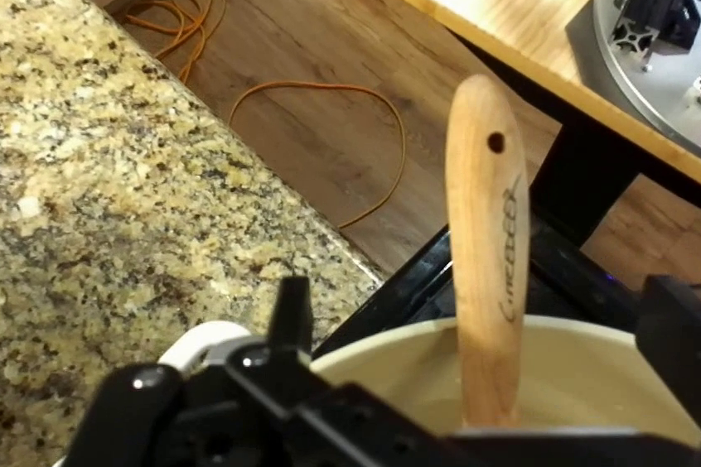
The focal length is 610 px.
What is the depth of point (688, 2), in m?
0.397
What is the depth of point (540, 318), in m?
0.187
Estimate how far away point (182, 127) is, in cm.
41.9
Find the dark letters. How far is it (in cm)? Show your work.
Position in the image: (511, 248)
Edges: (505, 319), (511, 184)
Apparent size = sqrt((511 - 505)^2 + (319 - 184)^2) = 135 px
True size ≈ 3.8 cm
Distance = focal length * true size / apparent size = 610 * 3.8 / 135 = 17.2 cm
